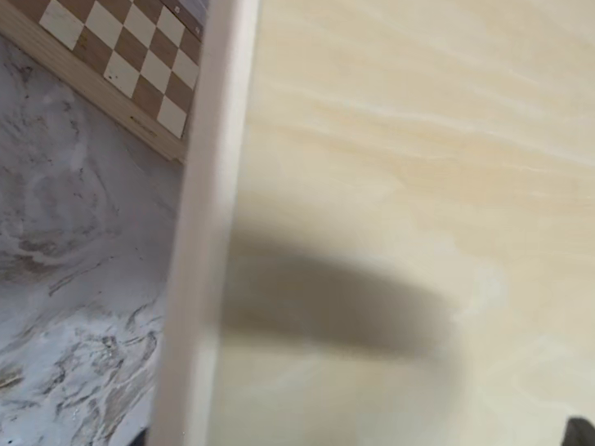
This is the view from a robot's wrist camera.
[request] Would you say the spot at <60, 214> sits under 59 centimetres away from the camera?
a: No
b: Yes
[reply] b
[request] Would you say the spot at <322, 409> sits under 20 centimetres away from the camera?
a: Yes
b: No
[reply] a
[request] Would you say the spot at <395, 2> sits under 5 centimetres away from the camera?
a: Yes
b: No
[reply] b
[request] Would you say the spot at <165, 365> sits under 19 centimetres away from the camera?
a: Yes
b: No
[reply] a
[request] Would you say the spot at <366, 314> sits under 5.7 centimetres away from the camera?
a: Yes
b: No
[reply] b
